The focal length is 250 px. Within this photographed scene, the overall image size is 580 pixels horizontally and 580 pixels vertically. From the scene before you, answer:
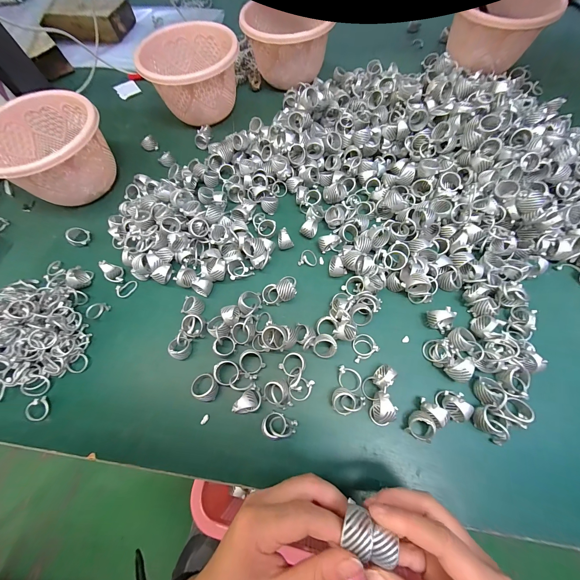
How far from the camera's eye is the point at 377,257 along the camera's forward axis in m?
0.295

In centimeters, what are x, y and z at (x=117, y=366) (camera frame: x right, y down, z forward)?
(-18.9, 8.4, 27.5)

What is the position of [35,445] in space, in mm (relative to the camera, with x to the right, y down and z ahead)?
(-244, 150, 242)

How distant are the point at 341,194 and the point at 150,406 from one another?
1.111 feet

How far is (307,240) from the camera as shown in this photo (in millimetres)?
325

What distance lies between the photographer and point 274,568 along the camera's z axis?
0.147m

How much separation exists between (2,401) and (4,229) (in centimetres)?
25.1

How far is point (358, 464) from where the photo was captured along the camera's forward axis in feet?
0.751

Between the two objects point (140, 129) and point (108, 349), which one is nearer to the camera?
point (108, 349)

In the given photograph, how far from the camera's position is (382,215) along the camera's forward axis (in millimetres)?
329

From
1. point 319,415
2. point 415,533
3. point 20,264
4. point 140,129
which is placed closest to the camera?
point 415,533

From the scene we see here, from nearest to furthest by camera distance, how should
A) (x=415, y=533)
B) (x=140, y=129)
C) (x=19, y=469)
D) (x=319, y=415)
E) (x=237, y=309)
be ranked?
(x=415, y=533) → (x=319, y=415) → (x=237, y=309) → (x=140, y=129) → (x=19, y=469)

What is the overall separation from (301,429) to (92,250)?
1.260 feet

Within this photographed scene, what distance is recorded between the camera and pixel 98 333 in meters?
0.292

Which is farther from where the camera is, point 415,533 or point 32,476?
point 32,476

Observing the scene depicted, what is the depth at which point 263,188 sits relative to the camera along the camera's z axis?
0.340m

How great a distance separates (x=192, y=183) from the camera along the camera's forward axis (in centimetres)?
35.7

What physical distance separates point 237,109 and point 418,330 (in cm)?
46.8

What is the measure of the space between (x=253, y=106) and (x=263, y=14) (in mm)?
136

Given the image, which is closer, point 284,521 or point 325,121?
point 284,521

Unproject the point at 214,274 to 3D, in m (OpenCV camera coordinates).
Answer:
(-0.087, -0.018, 0.290)

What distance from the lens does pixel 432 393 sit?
246mm

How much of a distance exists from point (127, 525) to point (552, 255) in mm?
1399
